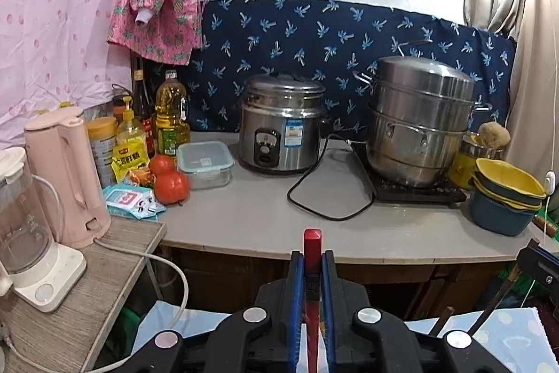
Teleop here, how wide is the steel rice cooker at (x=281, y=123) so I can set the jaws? 226 millimeters
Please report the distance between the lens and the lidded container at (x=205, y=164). 697 millimeters
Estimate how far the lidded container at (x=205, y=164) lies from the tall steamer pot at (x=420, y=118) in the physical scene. 543 millimeters
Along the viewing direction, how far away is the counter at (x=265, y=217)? 640 millimeters
